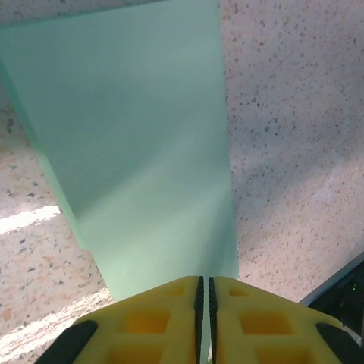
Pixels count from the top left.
Give the 3D distance separating the point at <362, 238> and the sheet located at <135, 136>. Roughly is fine.
Answer:
roughly 41 centimetres
Give the 3D distance separating the point at <321, 274> and the point at <45, 179>. Roughly is fine.
Answer:
roughly 36 centimetres
Give the 3D distance separating the point at <139, 78> and the point at <130, 169>. Roughly is fine.
Answer:
roughly 4 centimetres
Give the 3D distance separating the point at <359, 224> and the point at <185, 82>. Roughly is fine.
Answer:
roughly 36 centimetres
How much depth separates the point at <130, 169> from the point at <321, 274>? Roughly is fine.
Answer:
roughly 22 centimetres
